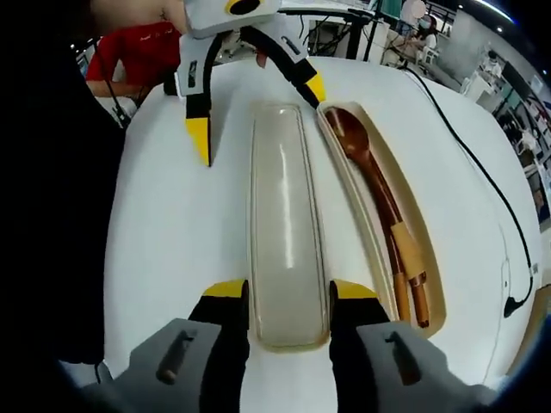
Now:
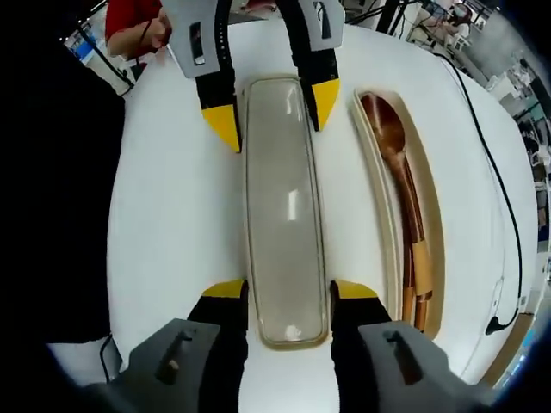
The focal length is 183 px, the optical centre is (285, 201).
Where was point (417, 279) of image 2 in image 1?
[406, 263]
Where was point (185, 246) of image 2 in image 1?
[175, 252]
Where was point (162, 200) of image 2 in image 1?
[155, 213]
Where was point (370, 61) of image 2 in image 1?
[335, 83]
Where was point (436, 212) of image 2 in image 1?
[410, 197]
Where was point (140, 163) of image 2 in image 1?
[137, 183]
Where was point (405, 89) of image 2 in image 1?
[369, 101]
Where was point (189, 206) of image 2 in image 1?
[179, 216]
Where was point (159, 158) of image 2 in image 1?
[154, 178]
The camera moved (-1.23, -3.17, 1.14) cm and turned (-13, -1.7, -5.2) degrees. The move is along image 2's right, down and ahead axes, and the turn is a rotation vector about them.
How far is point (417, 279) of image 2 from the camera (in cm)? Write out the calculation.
Same point in image 1: (406, 263)
Lens distortion: too large to triangulate
Depth ~ 10.6 cm
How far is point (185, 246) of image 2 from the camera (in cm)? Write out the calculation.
Same point in image 1: (175, 252)
Lens distortion: too large to triangulate
Depth ~ 12.7 cm
